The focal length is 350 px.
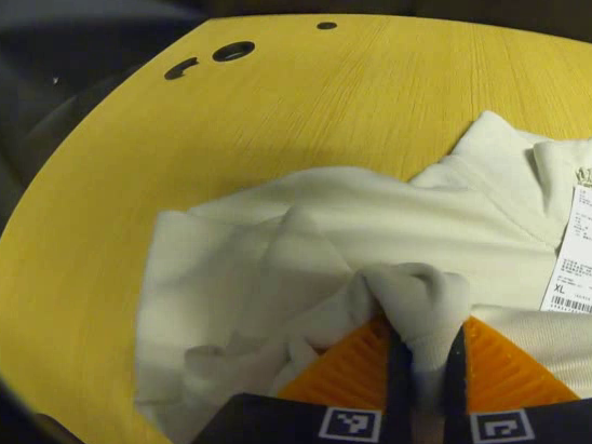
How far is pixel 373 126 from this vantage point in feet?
0.80

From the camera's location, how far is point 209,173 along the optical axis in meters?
0.26

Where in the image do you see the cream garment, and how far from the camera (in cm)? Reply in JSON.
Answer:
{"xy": [498, 261], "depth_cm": 15.1}

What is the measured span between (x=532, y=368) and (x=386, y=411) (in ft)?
0.15

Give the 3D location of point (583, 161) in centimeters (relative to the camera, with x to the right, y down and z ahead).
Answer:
(18.4, -4.1, 16.4)

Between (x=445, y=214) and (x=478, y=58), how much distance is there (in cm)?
23.1

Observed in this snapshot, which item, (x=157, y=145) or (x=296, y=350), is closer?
(x=296, y=350)

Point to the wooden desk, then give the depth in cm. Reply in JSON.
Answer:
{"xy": [347, 101], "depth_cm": 27.0}

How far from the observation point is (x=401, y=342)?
0.349 feet

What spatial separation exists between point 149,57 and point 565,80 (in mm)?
559

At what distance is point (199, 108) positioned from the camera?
0.31 metres

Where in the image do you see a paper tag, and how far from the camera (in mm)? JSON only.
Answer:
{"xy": [588, 251], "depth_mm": 136}

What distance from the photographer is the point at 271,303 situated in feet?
0.54

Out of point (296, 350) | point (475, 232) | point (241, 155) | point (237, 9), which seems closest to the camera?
point (296, 350)

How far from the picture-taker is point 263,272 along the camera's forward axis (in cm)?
17.5

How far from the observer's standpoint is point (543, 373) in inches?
2.89

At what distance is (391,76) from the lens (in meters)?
0.28

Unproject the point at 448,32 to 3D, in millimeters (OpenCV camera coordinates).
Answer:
(162, -251, 317)

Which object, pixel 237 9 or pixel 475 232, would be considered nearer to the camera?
pixel 475 232

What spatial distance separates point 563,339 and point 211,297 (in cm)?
16.9
